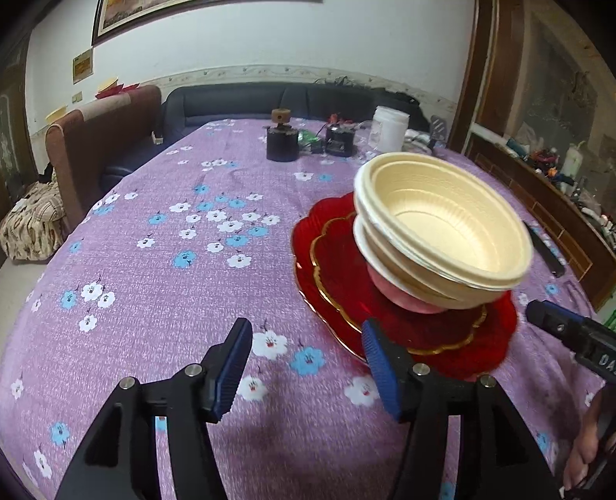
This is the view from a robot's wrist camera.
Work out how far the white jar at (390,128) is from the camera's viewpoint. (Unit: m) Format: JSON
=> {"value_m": 0.479}
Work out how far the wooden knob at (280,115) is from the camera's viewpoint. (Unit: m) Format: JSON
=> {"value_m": 0.369}
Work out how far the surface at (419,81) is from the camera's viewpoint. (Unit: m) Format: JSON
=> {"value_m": 1.348}
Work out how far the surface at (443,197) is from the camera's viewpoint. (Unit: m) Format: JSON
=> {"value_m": 0.202}
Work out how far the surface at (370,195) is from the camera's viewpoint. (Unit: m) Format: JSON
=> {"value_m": 0.137}
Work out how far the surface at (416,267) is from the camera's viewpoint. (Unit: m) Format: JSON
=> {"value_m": 0.118}
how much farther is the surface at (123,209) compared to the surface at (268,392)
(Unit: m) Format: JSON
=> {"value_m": 0.119}
